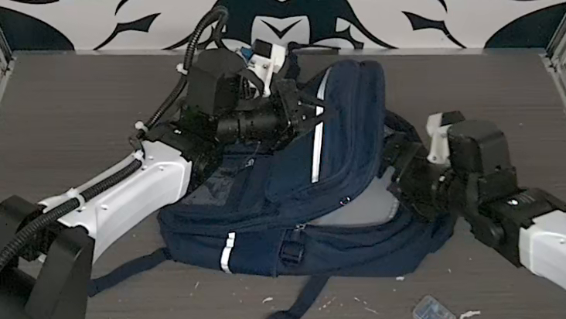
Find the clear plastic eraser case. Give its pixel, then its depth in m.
(429, 311), 0.879 m
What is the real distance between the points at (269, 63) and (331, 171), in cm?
17.0
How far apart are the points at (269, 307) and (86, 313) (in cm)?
42.8
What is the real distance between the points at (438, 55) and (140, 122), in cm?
77.5
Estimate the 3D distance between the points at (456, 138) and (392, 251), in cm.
24.2
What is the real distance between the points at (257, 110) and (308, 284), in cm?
31.8
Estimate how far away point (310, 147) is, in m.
0.81
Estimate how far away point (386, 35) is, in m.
1.27
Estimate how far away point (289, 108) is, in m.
0.75
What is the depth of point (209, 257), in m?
0.88
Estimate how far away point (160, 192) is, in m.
0.62
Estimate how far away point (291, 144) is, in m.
0.80
